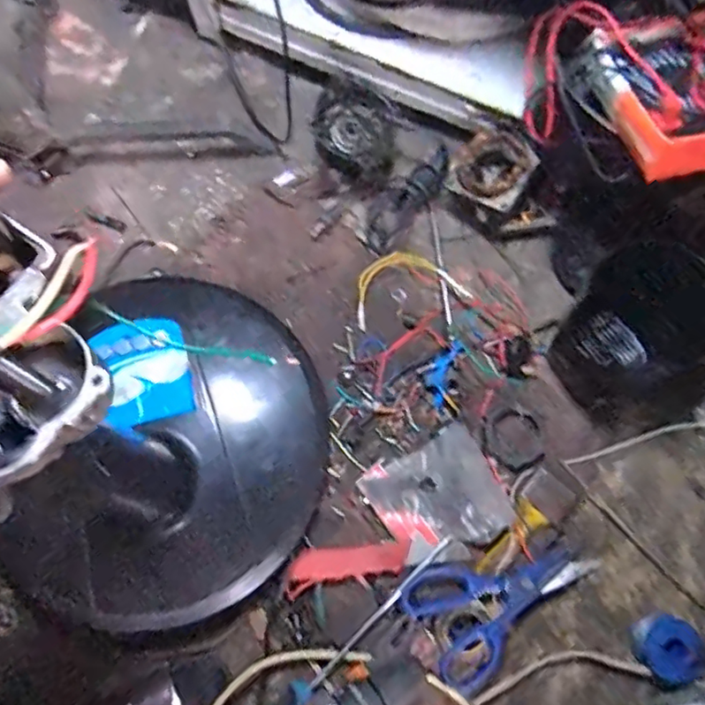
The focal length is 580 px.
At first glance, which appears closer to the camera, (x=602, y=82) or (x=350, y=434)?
(x=602, y=82)

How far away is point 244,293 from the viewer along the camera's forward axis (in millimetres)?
612

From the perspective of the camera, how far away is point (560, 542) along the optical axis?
1.863 ft

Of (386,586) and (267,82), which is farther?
(267,82)

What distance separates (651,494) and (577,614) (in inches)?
5.66

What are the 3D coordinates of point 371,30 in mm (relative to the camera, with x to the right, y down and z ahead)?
(20, -333, 601)

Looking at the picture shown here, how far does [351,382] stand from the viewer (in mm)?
603

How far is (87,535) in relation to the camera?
0.512 metres

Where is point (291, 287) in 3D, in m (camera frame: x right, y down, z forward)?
(-0.064, -0.069, 0.615)

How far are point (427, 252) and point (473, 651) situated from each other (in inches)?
15.84

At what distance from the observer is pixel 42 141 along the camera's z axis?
0.585m

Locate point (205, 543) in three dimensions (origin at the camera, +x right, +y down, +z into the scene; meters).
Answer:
(-0.134, 0.174, 0.529)

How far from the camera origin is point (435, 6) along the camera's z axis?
22.41 inches

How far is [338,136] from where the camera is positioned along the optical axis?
0.608m

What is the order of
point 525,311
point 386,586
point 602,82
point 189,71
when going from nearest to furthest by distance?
point 602,82
point 386,586
point 525,311
point 189,71

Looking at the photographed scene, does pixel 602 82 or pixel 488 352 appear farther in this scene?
pixel 488 352

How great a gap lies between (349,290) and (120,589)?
1.170 feet

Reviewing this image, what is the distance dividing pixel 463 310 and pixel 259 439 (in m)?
0.253

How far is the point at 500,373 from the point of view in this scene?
595mm

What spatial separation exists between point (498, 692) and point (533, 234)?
0.461 metres

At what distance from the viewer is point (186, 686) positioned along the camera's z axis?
544 mm

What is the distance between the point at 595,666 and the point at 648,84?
512mm

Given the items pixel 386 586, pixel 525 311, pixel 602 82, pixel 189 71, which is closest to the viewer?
pixel 602 82
